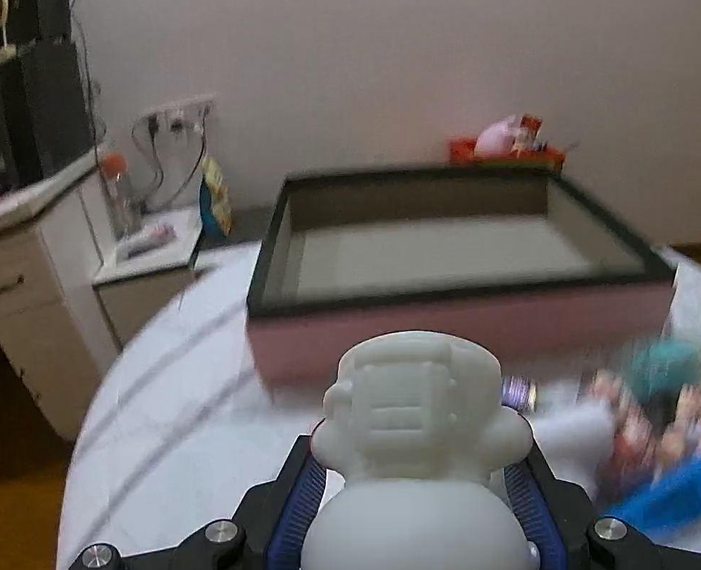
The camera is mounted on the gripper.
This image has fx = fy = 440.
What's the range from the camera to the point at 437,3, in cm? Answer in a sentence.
Measured from the camera, the point at 437,3 is 117.0 centimetres away.
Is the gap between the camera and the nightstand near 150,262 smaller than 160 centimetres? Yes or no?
Yes.
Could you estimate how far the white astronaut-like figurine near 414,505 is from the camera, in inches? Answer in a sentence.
The camera is separated from the white astronaut-like figurine near 414,505 by 2.8 inches.
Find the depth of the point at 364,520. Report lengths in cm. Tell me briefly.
The depth of the point at 364,520 is 7.2 centimetres.
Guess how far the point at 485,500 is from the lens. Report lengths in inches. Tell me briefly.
The depth of the point at 485,500 is 2.9 inches.
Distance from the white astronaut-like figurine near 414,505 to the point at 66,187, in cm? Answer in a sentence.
The real-world distance between the point at 66,187 and the white astronaut-like figurine near 414,505 is approximately 122.2 centimetres.
